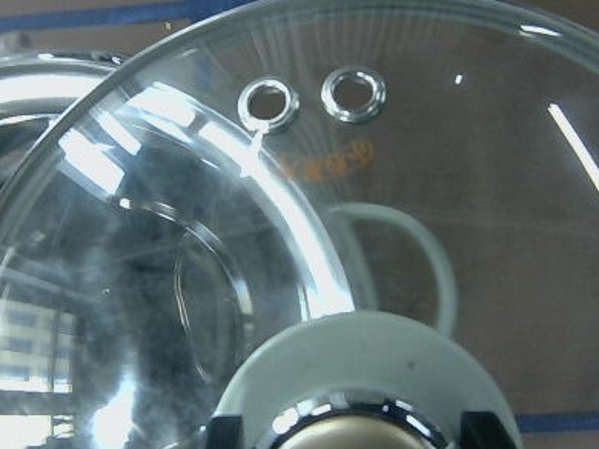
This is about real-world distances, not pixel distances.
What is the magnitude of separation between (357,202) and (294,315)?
41 mm

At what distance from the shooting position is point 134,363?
22.4 centimetres

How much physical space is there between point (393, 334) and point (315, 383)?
0.021 m

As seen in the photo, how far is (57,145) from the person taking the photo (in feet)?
0.681

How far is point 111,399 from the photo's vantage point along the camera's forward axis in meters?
0.222

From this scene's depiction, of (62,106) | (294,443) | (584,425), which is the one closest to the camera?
(294,443)

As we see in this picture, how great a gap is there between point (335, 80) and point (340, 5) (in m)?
0.023

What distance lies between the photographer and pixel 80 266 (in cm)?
22.1

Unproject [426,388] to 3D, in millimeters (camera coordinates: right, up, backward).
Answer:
(27, -34, -151)

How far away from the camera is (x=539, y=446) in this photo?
0.385 meters

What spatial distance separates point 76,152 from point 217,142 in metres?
0.042

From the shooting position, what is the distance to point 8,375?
0.211 meters

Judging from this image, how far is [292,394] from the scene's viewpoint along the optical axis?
15.1 centimetres

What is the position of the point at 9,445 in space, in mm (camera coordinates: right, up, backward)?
(-84, -64, -210)

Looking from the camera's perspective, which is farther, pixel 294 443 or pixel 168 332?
pixel 168 332

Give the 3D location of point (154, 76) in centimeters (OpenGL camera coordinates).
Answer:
(-4.3, 4.4, -20.8)

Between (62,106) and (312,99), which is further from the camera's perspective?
(62,106)

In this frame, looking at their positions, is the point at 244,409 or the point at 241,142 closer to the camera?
the point at 244,409

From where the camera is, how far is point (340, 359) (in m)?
0.154

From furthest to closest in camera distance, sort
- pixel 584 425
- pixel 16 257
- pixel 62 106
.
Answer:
pixel 584 425
pixel 62 106
pixel 16 257

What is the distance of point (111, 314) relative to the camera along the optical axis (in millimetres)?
225

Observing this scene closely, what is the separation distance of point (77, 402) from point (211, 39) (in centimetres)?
11.7

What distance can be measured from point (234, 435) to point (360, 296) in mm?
84
